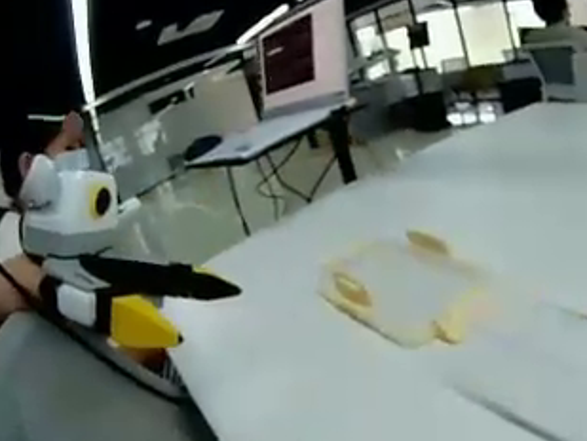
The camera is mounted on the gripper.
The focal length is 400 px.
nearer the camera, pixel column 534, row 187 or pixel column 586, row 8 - pixel column 534, row 187
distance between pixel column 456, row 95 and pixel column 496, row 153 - 15.2 feet
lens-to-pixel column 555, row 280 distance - 0.9 feet
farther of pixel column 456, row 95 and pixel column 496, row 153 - pixel column 456, row 95
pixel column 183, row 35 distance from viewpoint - 16.9 feet
